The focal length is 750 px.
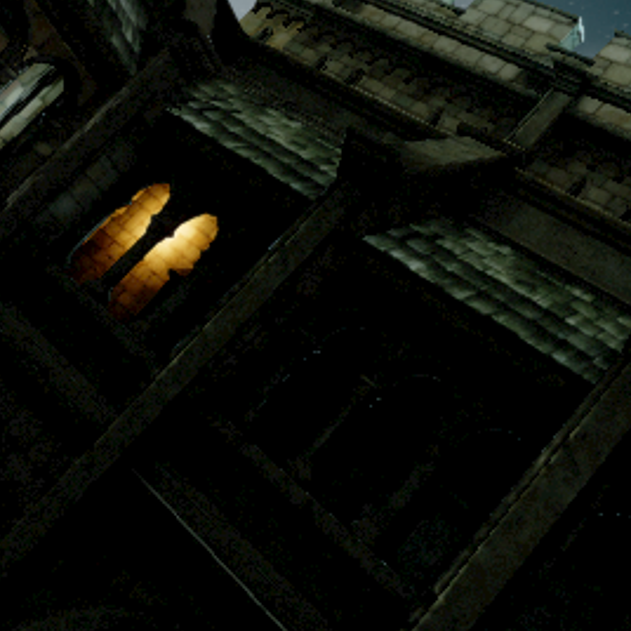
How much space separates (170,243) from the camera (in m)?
14.8

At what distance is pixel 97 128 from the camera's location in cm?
944

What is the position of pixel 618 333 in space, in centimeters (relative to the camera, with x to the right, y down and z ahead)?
(306, 19, 750)

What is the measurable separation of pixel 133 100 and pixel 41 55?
1.16m

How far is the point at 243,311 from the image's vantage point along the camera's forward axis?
7.67 metres

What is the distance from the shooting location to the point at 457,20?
15.3 metres

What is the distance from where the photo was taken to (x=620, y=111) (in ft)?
42.9

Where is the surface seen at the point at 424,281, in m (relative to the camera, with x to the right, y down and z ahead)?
(1.19, -0.35, 8.12)

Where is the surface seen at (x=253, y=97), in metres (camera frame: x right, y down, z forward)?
(-0.87, -3.09, 10.93)

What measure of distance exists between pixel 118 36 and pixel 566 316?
20.2ft

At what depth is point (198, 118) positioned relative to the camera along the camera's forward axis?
9758 mm

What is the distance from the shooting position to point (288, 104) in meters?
11.1

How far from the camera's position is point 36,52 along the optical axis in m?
8.83

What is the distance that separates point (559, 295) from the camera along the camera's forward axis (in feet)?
26.0
